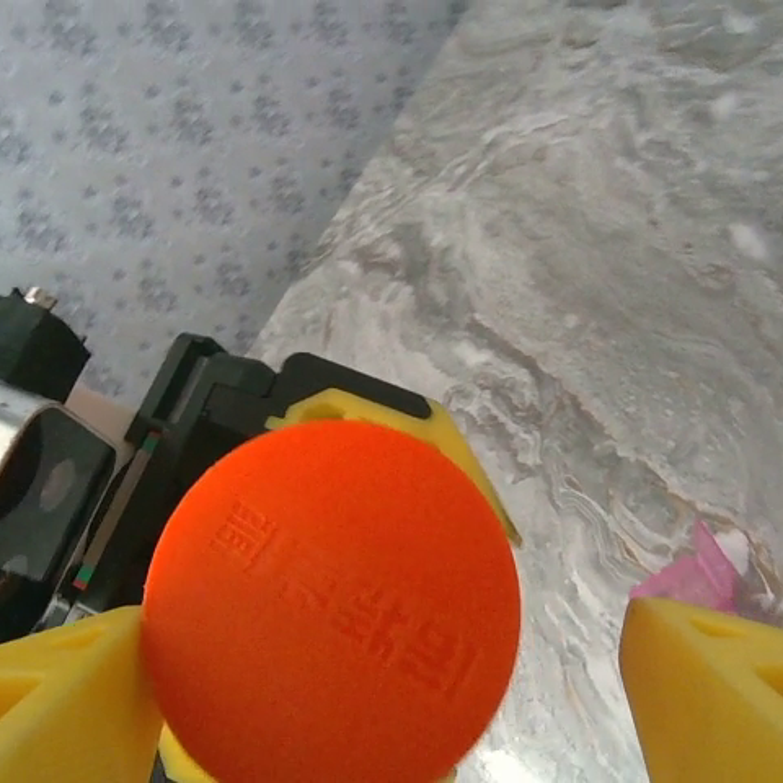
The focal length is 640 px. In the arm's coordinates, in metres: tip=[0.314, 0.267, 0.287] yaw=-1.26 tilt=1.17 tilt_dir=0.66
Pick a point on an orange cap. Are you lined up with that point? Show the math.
Orange cap: pixel (331, 602)
Spot straight below the gripper: (397, 633)
Offset right in the picture ≈ 0.003 m
Offset up in the picture ≈ 0.000 m
Picture right, in the arm's axes = (cos(yaw), sin(yaw)) = (cos(-1.26), sin(-1.26)) = (0.306, -0.952)
Picture up, in the arm's axes = (-sin(yaw), cos(yaw)) = (0.952, 0.306)
Move = offset right × picture right + offset up × picture up = 0.003 × (0.306, -0.952) + 0.000 × (0.952, 0.306) = (0.001, -0.003) m
Target = tip + move = (0.314, 0.267) + (0.001, -0.003) = (0.315, 0.264) m
Distance to move = √(0.001² + (-0.003)²) = 0.003 m
Lined up (within 0.02 m)? 0.003 < 0.02, so yes
